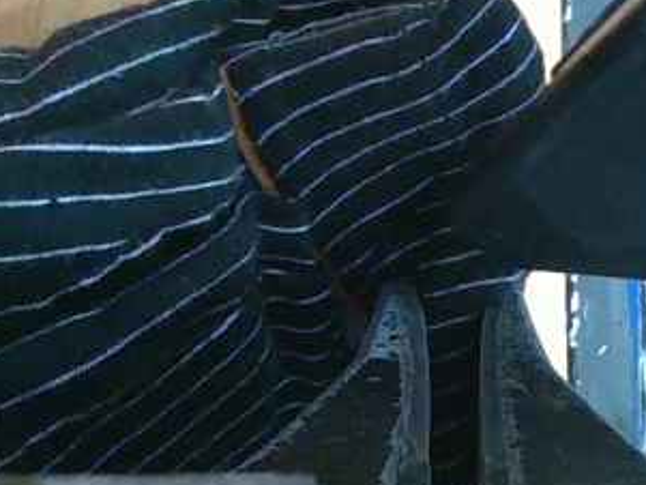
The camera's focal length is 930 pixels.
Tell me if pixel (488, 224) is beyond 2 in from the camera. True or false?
true
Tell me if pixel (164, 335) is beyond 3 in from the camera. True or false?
true
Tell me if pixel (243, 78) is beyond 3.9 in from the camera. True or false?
true
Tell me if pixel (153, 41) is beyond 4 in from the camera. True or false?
true
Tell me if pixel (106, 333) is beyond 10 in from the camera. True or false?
false
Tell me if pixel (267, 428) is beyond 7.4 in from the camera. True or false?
false
